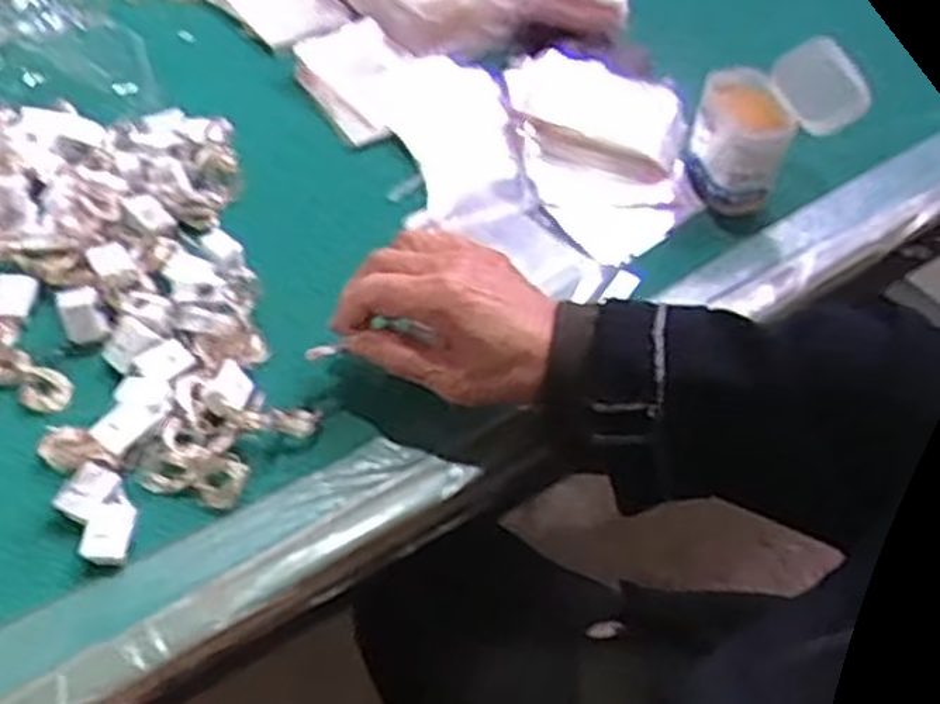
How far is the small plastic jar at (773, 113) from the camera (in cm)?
64.0
